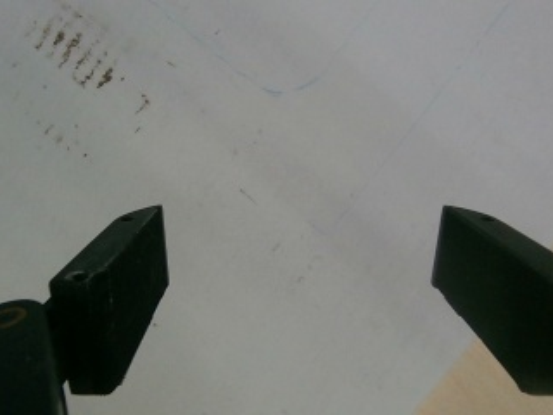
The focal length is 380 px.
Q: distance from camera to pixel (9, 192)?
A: ~259 millimetres
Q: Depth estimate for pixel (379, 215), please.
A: ~256 millimetres
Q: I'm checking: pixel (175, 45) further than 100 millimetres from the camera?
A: yes
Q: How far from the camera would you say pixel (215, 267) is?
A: ~257 millimetres
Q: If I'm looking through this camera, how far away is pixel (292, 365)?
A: ~255 millimetres
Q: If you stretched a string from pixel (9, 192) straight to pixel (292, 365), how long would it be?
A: ~233 millimetres
